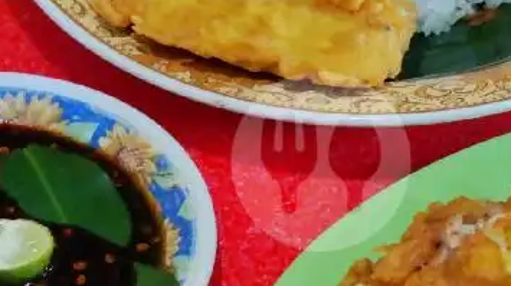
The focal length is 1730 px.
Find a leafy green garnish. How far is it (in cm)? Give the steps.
Position in the image: (65, 191)
Edge pixels: (0, 160), (130, 224)
Apparent span = √((130 - 0)² + (224 - 160)²) = 145 px
True span ≈ 4.6 cm
Distance from the camera = focal length · true span / apparent span = 1730 · 4.6 / 145 = 54.9 cm
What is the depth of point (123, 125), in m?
0.569
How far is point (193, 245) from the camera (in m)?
0.534
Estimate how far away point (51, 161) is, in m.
0.555
